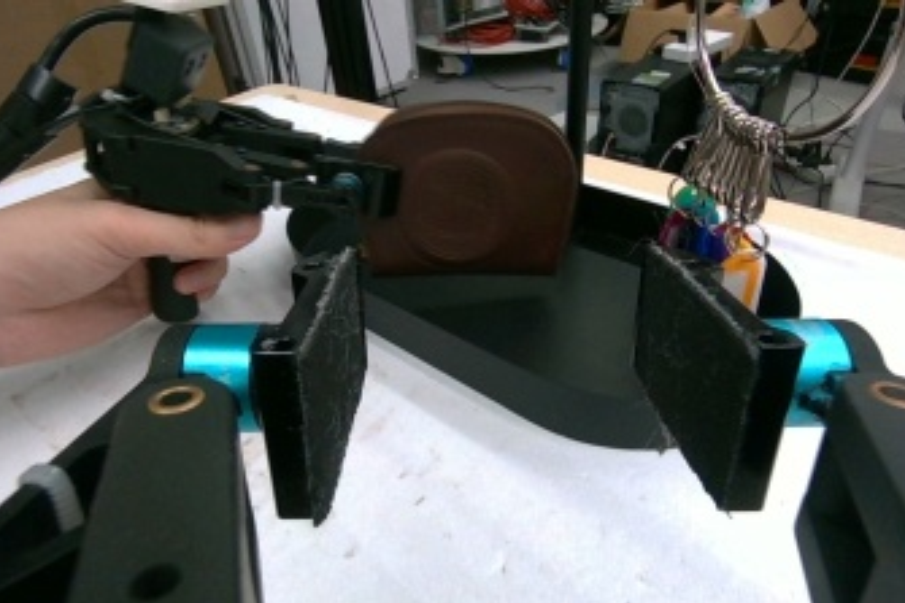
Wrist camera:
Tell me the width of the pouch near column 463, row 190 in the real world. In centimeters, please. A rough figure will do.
8 centimeters
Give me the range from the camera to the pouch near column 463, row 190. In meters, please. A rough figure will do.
0.28 meters
